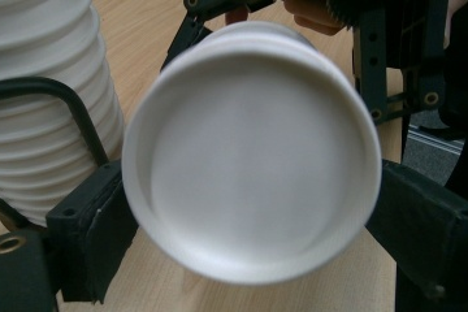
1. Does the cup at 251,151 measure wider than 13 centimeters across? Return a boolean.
false
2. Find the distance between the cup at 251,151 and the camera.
61 millimeters
